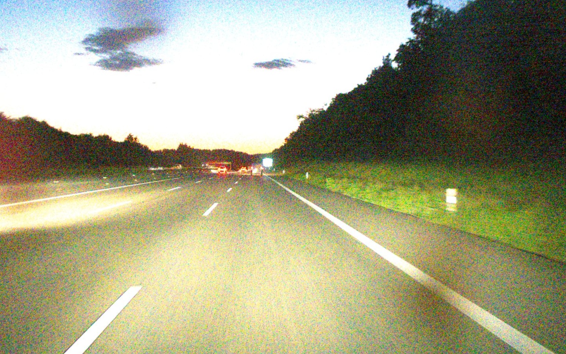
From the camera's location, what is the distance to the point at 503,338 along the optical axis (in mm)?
5831

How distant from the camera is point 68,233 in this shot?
13.7 metres

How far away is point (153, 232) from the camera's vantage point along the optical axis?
564 inches

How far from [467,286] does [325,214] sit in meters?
12.5

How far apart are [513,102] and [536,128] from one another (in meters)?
4.01

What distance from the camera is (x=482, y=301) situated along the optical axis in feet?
24.9

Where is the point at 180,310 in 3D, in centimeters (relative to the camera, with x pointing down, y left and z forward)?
(135, 108, 669)

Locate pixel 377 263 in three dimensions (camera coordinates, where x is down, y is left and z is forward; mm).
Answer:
(1344, -1546, 10400)

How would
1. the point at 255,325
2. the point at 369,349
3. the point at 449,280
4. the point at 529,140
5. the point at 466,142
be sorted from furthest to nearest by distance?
the point at 466,142 → the point at 529,140 → the point at 449,280 → the point at 255,325 → the point at 369,349

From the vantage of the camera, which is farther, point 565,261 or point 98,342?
point 565,261

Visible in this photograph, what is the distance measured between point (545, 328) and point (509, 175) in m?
20.8

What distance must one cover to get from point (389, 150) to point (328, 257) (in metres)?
49.7

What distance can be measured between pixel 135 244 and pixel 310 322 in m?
6.68

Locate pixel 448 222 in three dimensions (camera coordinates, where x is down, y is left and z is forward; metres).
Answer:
(1.25, -4.77, 18.34)

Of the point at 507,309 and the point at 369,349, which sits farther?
the point at 507,309

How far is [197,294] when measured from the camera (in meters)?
7.56

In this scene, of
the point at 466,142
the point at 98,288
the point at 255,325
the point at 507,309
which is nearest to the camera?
the point at 255,325

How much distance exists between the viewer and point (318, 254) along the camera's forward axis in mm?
11130

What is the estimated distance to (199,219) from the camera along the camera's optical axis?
58.6 ft

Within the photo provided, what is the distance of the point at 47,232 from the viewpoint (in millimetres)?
13644

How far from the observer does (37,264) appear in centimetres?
941

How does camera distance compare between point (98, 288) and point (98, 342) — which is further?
point (98, 288)

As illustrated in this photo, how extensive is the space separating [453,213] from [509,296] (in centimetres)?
1065
